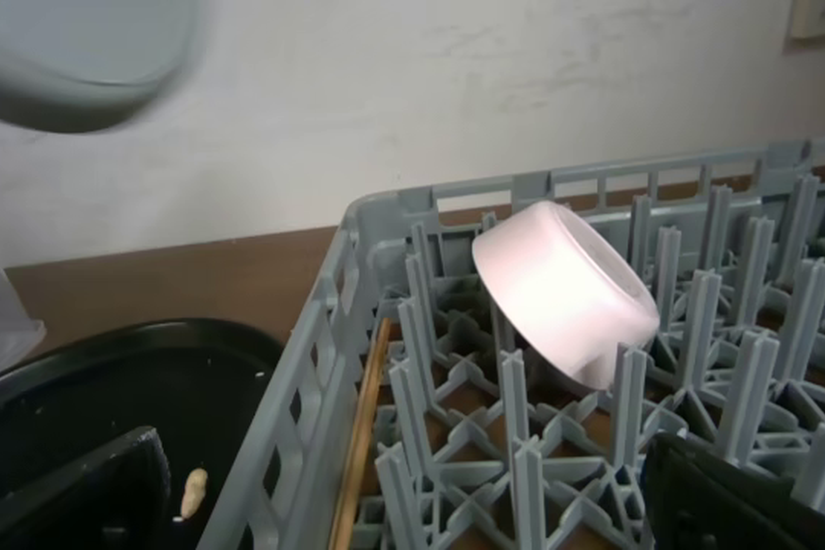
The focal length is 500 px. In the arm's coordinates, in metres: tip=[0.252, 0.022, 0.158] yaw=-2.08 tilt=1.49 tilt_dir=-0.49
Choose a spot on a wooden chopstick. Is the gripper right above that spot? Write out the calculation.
Wooden chopstick: pixel (346, 511)
Spot straight below the gripper: below the picture
Error right in the picture: about -0.052 m
Error up in the picture: about 0.091 m
Picture right, in the arm's axes = (cos(yaw), sin(yaw)) = (cos(-2.08), sin(-2.08)) = (-0.487, -0.873)
Picture up, in the arm's axes = (-sin(yaw), cos(yaw)) = (0.873, -0.487)
Move = error right * picture right + error up * picture up = -0.052 * (-0.487, -0.873) + 0.091 * (0.873, -0.487) = (0.105, 0.001) m
Target = tip + move = (0.252, 0.022) + (0.105, 0.001) = (0.357, 0.023) m
Distance to move = sqrt(0.105^2 + 0.001^2) = 0.105 m
Lined up (within 0.02 m)? 0.105 >= 0.02, so no
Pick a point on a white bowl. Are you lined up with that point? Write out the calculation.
White bowl: pixel (570, 292)
Spot straight below the gripper: below the picture
Error right in the picture: about 0.076 m
Error up in the picture: about 0.153 m
Picture right, in the arm's axes = (cos(yaw), sin(yaw)) = (cos(-2.08), sin(-2.08)) = (-0.487, -0.873)
Picture up, in the arm's axes = (-sin(yaw), cos(yaw)) = (0.873, -0.487)
Move = error right * picture right + error up * picture up = 0.076 * (-0.487, -0.873) + 0.153 * (0.873, -0.487) = (0.097, -0.141) m
Target = tip + move = (0.252, 0.022) + (0.097, -0.141) = (0.349, -0.119) m
Distance to move = sqrt(0.097^2 + (-0.141)^2) = 0.171 m
Lined up (within 0.02 m)? 0.171 >= 0.02, so no
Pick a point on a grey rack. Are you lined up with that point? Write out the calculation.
Grey rack: pixel (760, 252)
Spot straight below the gripper: below the picture
Error right in the picture: about 0.214 m
Error up in the picture: about 0.216 m
Picture right, in the arm's axes = (cos(yaw), sin(yaw)) = (cos(-2.08), sin(-2.08)) = (-0.487, -0.873)
Picture up, in the arm's axes = (-sin(yaw), cos(yaw)) = (0.873, -0.487)
Move = error right * picture right + error up * picture up = 0.214 * (-0.487, -0.873) + 0.216 * (0.873, -0.487) = (0.084, -0.292) m
Target = tip + move = (0.252, 0.022) + (0.084, -0.292) = (0.336, -0.270) m
Distance to move = sqrt(0.084^2 + (-0.292)^2) = 0.304 m
Lined up (within 0.02 m)? 0.304 >= 0.02, so no
